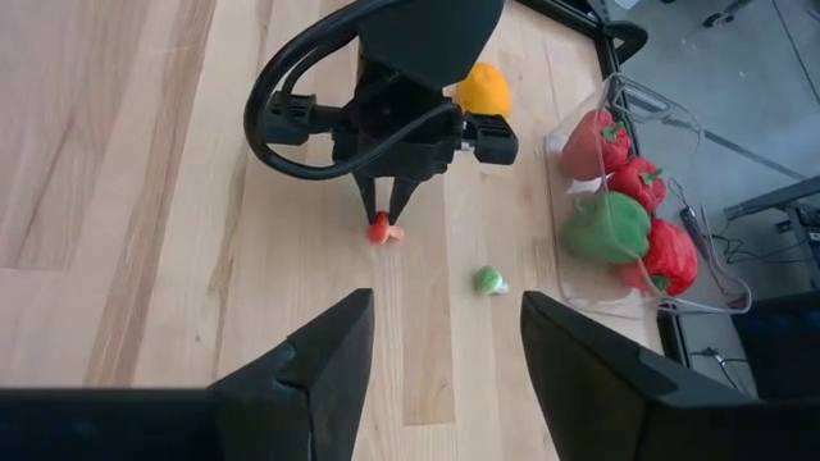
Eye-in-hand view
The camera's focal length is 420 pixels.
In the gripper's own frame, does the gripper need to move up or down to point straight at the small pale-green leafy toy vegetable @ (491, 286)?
down
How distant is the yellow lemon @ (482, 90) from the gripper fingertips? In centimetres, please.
37.4 centimetres
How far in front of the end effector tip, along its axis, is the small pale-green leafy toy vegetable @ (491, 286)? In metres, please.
0.250 metres
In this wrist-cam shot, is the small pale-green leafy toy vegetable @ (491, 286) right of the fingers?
yes
